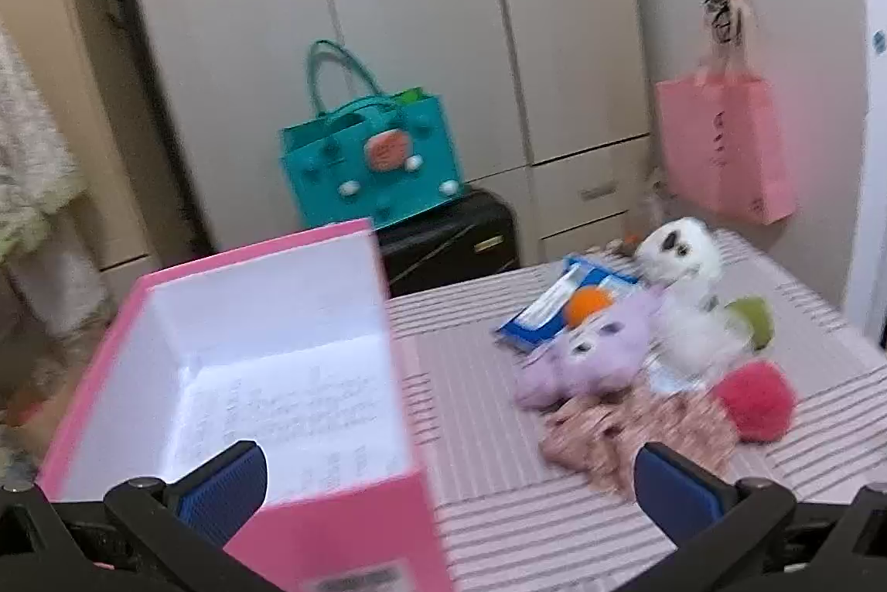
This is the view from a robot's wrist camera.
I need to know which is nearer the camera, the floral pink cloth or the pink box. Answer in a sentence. The floral pink cloth is the nearer one.
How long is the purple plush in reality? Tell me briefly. Best guess, 4.0 inches.
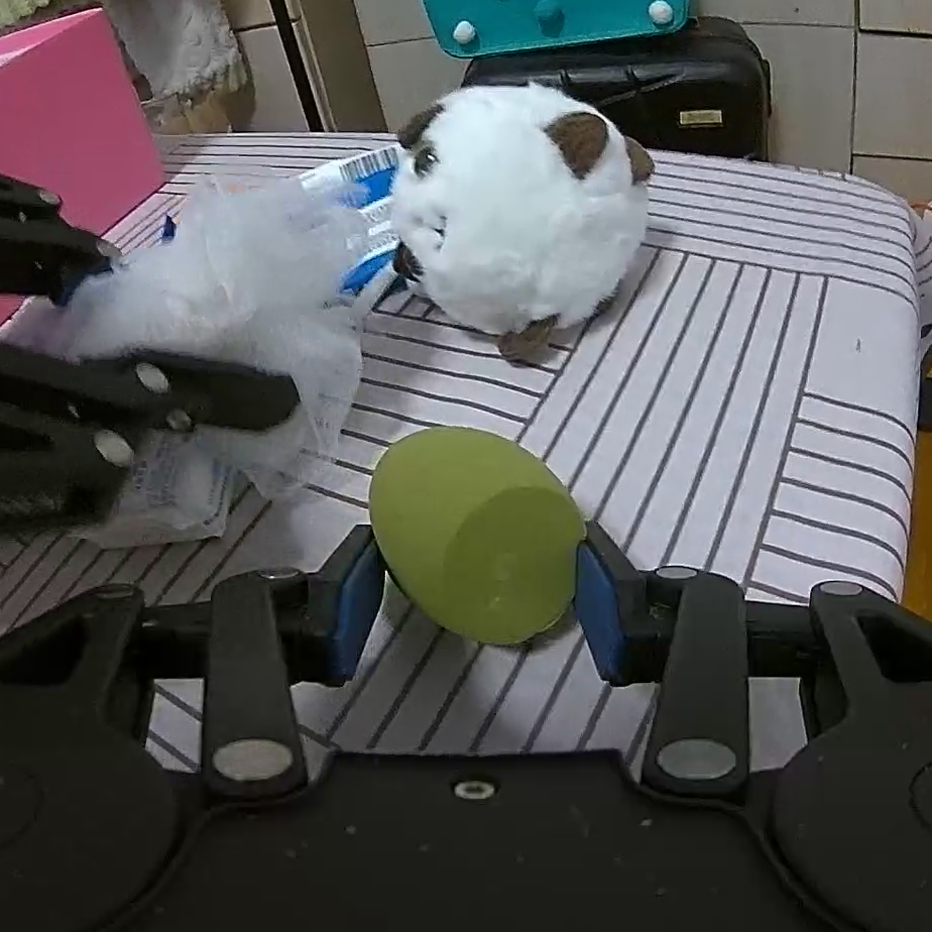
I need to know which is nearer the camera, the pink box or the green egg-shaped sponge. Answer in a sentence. The green egg-shaped sponge is the nearer one.
